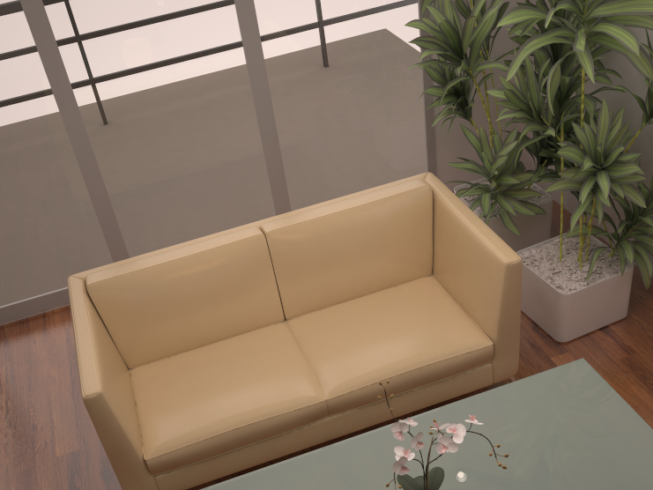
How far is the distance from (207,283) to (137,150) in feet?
4.15

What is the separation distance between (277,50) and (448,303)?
173 cm

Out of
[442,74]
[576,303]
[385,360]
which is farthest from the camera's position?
[442,74]

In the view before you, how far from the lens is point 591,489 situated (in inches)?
95.5

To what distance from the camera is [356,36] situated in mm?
4436

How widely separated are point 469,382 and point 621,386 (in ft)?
2.45

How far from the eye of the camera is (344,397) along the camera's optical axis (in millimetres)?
3164

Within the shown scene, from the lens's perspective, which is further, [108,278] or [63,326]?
[63,326]

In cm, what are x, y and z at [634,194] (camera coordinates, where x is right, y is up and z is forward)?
(131, 21, 336)

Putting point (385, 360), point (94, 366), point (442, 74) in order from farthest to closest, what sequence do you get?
point (442, 74) > point (385, 360) > point (94, 366)

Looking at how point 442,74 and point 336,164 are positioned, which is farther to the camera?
point 336,164

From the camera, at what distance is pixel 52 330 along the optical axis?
4.46 meters

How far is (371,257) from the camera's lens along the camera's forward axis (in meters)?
3.60

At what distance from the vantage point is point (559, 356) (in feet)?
12.3

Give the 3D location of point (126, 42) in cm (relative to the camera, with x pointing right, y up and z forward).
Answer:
(-102, 102, 404)

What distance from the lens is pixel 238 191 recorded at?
466 centimetres

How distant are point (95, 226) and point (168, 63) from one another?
3.36 ft

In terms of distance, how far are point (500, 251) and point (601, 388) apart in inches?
26.8

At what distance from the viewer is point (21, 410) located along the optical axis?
3913 millimetres

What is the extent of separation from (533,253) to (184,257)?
1.78 meters

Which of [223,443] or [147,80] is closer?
[223,443]

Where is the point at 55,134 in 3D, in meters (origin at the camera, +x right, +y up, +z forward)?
(-1.43, 0.58, 4.14)

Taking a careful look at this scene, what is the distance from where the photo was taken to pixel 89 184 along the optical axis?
432 centimetres
